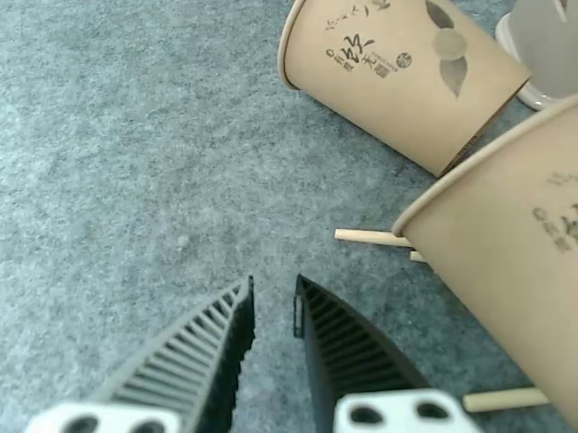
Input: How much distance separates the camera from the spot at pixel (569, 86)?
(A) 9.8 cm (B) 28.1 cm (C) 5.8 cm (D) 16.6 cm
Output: D
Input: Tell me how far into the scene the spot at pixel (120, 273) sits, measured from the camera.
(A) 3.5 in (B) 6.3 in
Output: B
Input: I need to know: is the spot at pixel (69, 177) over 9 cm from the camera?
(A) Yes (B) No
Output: A
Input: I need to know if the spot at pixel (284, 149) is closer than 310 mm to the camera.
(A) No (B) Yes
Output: B
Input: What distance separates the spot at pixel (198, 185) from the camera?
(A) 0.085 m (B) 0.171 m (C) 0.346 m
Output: B
